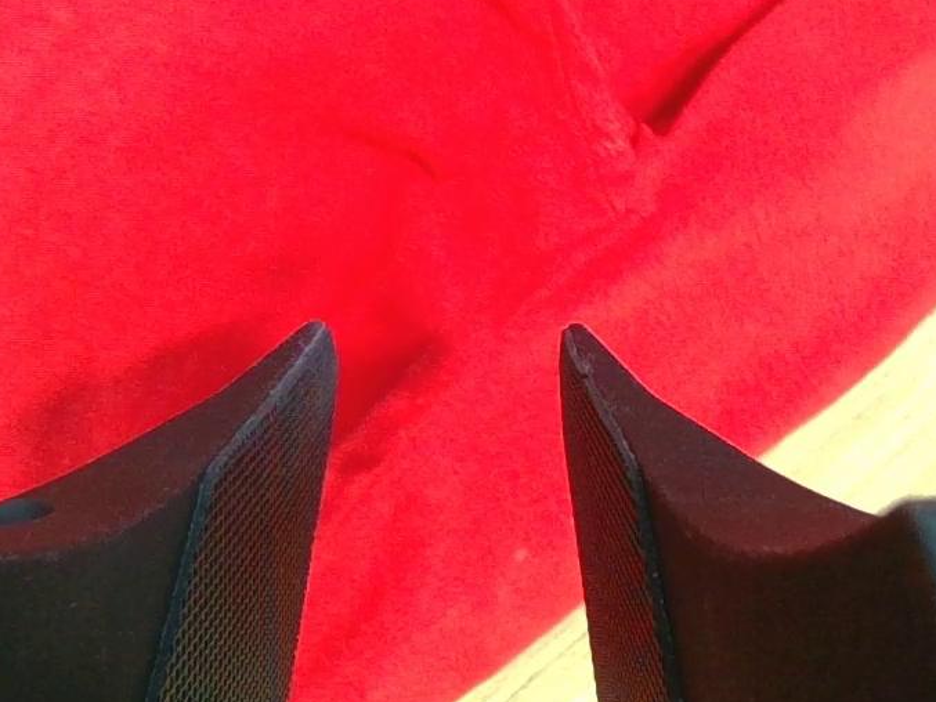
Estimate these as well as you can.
Quick one: fingertip distance to the red cloth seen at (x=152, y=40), in cm?
Answer:
7.2 cm
